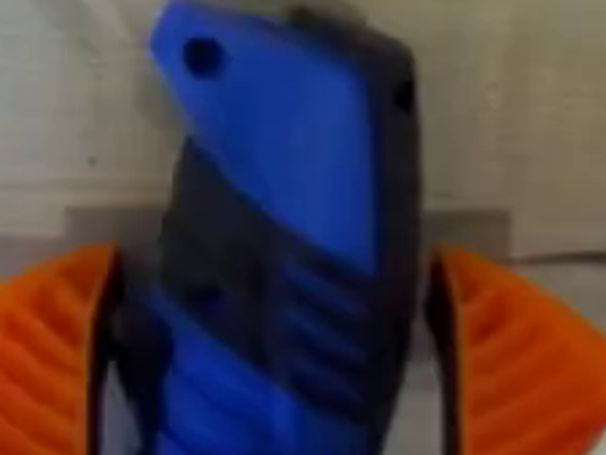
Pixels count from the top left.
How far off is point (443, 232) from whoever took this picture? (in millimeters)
Approximately 204 millimeters.
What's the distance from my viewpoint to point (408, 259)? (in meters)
Somewhere near 0.184 meters.
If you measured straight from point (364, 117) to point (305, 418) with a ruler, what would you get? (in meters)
They're about 0.056 meters apart.
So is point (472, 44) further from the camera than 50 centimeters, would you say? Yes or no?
No
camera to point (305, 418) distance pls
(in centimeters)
Roughly 17.9 centimeters from the viewpoint.
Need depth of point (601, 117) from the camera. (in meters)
Somewhere near 0.199 meters.
